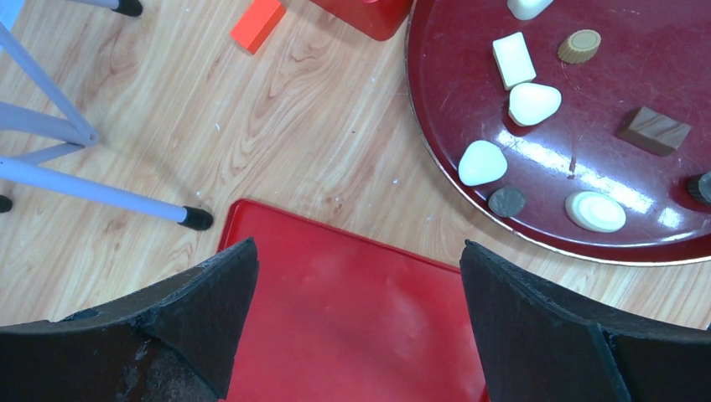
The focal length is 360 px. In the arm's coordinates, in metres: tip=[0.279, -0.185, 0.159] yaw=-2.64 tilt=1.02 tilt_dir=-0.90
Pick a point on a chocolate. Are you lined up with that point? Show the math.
Chocolate: pixel (652, 131)
Spot straight below the gripper: (406, 244)
Gap right in the picture ≈ 0.168 m
Gap up in the picture ≈ 0.077 m
Picture right, in the arm's axes = (cos(yaw), sin(yaw)) = (cos(-2.64), sin(-2.64)) = (-0.877, -0.481)
Picture up, in the arm's axes = (-sin(yaw), cos(yaw)) = (0.481, -0.877)
Move = gap right * picture right + gap up * picture up = 0.168 * (-0.877, -0.481) + 0.077 * (0.481, -0.877) = (-0.110, -0.148) m
Goal = tip + move = (0.279, -0.185) + (-0.110, -0.148) = (0.169, -0.333) m
Distance to move = sqrt((-0.110)^2 + (-0.148)^2) = 0.184 m
Lined up (within 0.02 m)? 0.184 >= 0.02, so no
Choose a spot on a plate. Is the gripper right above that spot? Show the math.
Plate: pixel (568, 157)
Spot straight below the gripper: (406, 244)
Gap right in the picture ≈ 0.120 m
Gap up in the picture ≈ 0.065 m
Picture right, in the arm's axes = (cos(yaw), sin(yaw)) = (cos(-2.64), sin(-2.64)) = (-0.877, -0.481)
Picture up, in the arm's axes = (-sin(yaw), cos(yaw)) = (0.481, -0.877)
Move = gap right * picture right + gap up * picture up = 0.120 * (-0.877, -0.481) + 0.065 * (0.481, -0.877) = (-0.074, -0.115) m
Goal = tip + move = (0.279, -0.185) + (-0.074, -0.115) = (0.205, -0.300) m
Distance to move = sqrt((-0.074)^2 + (-0.115)^2) = 0.137 m
Lined up (within 0.02 m)? 0.137 >= 0.02, so no
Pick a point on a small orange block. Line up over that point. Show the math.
Small orange block: pixel (265, 21)
Spot straight below the gripper: (406, 244)
Gap right in the picture ≈ -0.122 m
Gap up in the picture ≈ 0.194 m
Picture right, in the arm's axes = (cos(yaw), sin(yaw)) = (cos(-2.64), sin(-2.64)) = (-0.877, -0.481)
Picture up, in the arm's axes = (-sin(yaw), cos(yaw)) = (0.481, -0.877)
Move = gap right * picture right + gap up * picture up = -0.122 * (-0.877, -0.481) + 0.194 * (0.481, -0.877) = (0.200, -0.111) m
Goal = tip + move = (0.279, -0.185) + (0.200, -0.111) = (0.479, -0.296) m
Distance to move = sqrt(0.200^2 + (-0.111)^2) = 0.229 m
Lined up before the move (within 0.02 m)? 0.229 >= 0.02, so no
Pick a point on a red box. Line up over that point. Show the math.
Red box: pixel (376, 17)
Spot straight below the gripper: (406, 244)
Gap right in the picture ≈ -0.016 m
Gap up in the picture ≈ 0.168 m
Picture right, in the arm's axes = (cos(yaw), sin(yaw)) = (cos(-2.64), sin(-2.64)) = (-0.877, -0.481)
Picture up, in the arm's axes = (-sin(yaw), cos(yaw)) = (0.481, -0.877)
Move = gap right * picture right + gap up * picture up = -0.016 * (-0.877, -0.481) + 0.168 * (0.481, -0.877) = (0.095, -0.140) m
Goal = tip + move = (0.279, -0.185) + (0.095, -0.140) = (0.374, -0.325) m
Distance to move = sqrt(0.095^2 + (-0.140)^2) = 0.169 m
Lined up before the move (within 0.02 m)? 0.169 >= 0.02, so no
